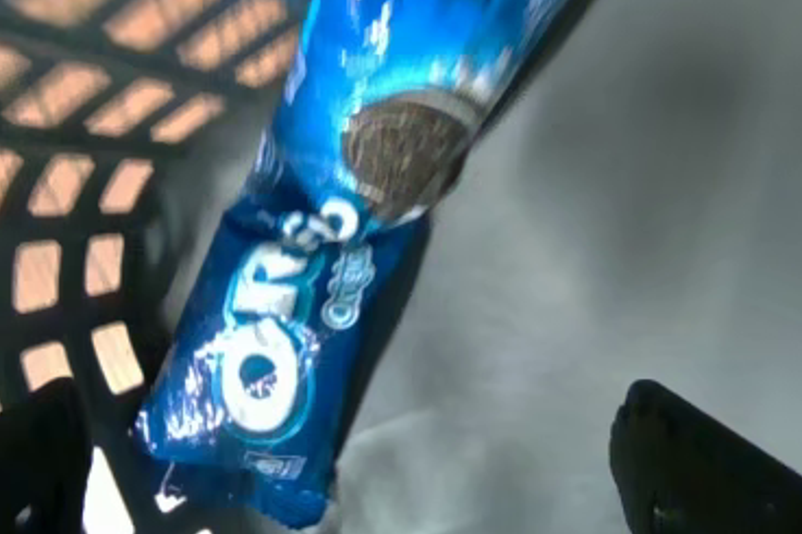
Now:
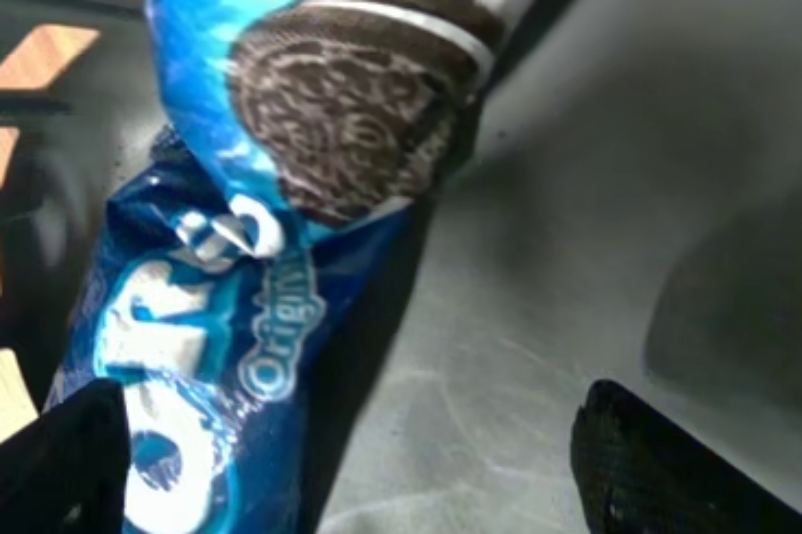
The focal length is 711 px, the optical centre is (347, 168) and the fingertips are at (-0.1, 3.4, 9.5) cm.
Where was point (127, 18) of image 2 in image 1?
[246, 102]
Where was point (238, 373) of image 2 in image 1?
[321, 313]
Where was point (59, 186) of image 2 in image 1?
[165, 210]
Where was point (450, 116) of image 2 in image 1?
[450, 162]
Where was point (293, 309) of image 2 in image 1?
[354, 274]
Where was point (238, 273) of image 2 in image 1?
[323, 251]
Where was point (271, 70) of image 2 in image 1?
[369, 131]
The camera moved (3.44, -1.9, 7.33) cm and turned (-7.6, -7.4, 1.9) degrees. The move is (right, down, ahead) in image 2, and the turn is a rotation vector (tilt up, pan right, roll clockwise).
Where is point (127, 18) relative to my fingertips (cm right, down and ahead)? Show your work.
Same point in image 1: (246, 102)
Lens distortion: small
Without the rotation = (246, 102) rotated by (7.6, 7.4, -1.9) degrees = (334, 8)
Disparity in x = 334 - 127 = 207 px
Pixels from centre = 334 - 347 = -13 px
Depth = (focal length * move right - pixels from centre * move ahead) / disparity = (711 * 3.44 - (-13) * 7.33) / 207 = (2445.84 - (-95.29)) / 207 = 2541.13 / 207 = 12.3 cm
Right of the camera = (x - centre x) * depth / focal length = (127 - 347) * 12.3 / 711 = -3.8 cm
Down from the camera = (y - centre y) * depth / focal length = (18 - 168) * 12.3 / 711 = -2.6 cm
Offset = (right, down, depth) - fingertips = (-3.8, -2.6, 12.3) - (-0.1, 3.4, 9.5) = (-3.7, -6.0, 2.8) cm
Between the fingers? no
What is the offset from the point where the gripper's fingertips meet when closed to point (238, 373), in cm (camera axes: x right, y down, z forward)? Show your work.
Same point in image 1: (321, 313)
Lens distortion: small
Without the rotation = (321, 313) rotated by (7.6, 7.4, -1.9) degrees = (416, 216)
Disparity in x = 416 - 238 = 178 px
Pixels from centre = 416 - 347 = 69 px
Depth = (focal length * move right - pixels from centre * move ahead) / disparity = (711 * 3.44 - 69 * 7.33) / 178 = (2445.84 - 505.77) / 178 = 1940.07 / 178 = 10.9 cm
Right of the camera = (x - centre x) * depth / focal length = (238 - 347) * 10.9 / 711 = -1.7 cm
Down from the camera = (y - centre y) * depth / focal length = (373 - 168) * 10.9 / 711 = 3.1 cm
Offset = (right, down, depth) - fingertips = (-1.7, 3.1, 10.9) - (-0.1, 3.4, 9.5) = (-1.6, -0.3, 1.4) cm
Between the fingers? maybe
